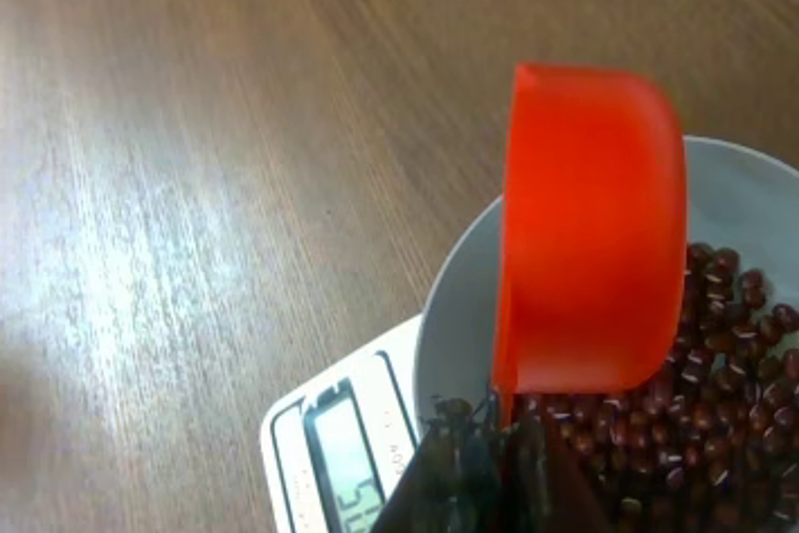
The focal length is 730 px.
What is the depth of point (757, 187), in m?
0.198
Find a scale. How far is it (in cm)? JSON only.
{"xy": [338, 430], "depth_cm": 26.4}
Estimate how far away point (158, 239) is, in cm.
36.9
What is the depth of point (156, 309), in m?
0.345
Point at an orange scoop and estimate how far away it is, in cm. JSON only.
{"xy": [593, 219], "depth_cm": 10.4}
